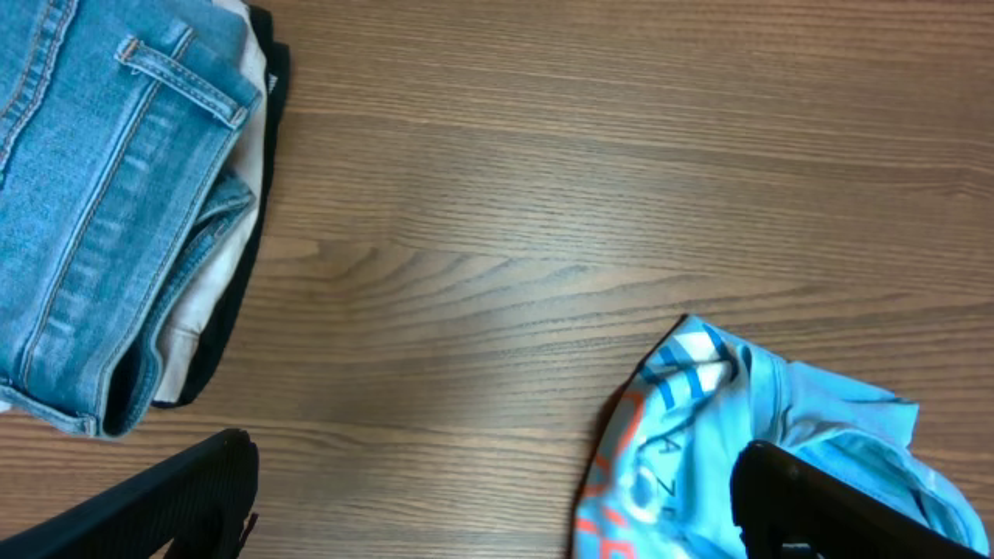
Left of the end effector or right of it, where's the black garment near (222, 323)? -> Left.
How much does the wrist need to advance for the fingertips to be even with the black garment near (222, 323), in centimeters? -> 20.4 centimeters.
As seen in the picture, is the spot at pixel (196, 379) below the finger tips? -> No.
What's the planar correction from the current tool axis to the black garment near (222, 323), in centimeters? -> 17.6 centimeters to the left / 9.3 centimeters down.
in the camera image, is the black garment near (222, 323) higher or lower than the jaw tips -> Higher.
